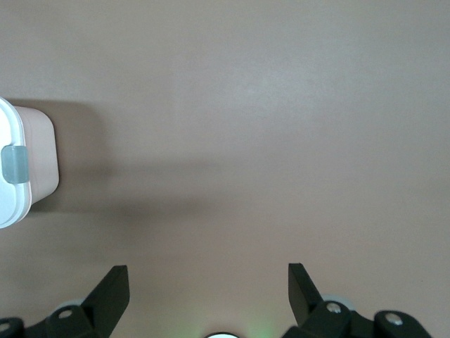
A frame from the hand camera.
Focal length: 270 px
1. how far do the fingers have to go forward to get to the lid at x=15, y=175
That'd be 26cm.
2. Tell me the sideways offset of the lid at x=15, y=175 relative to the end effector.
My estimate is 31cm to the left.
